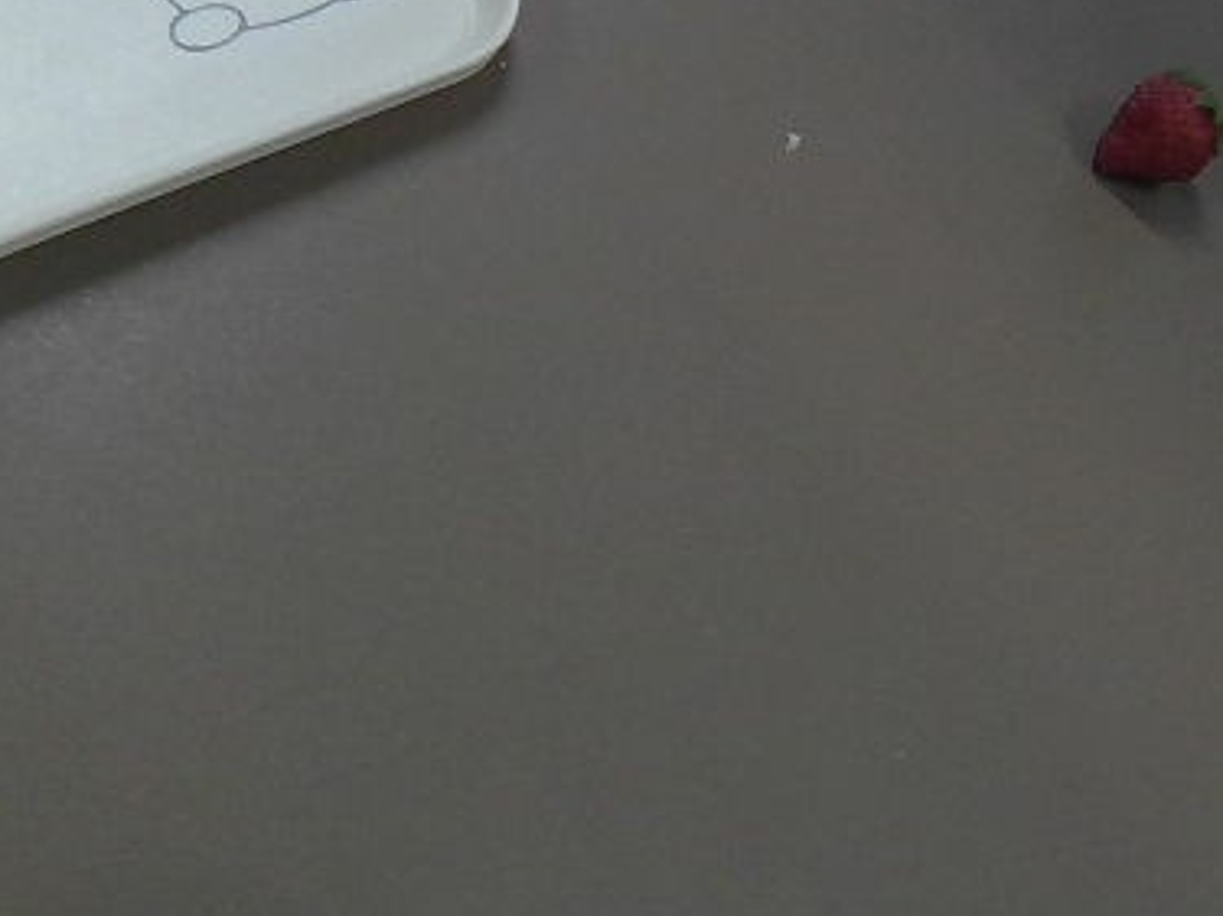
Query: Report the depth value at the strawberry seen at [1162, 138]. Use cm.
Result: I'd say 44.2 centimetres.
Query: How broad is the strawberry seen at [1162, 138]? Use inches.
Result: Something like 1.2 inches.
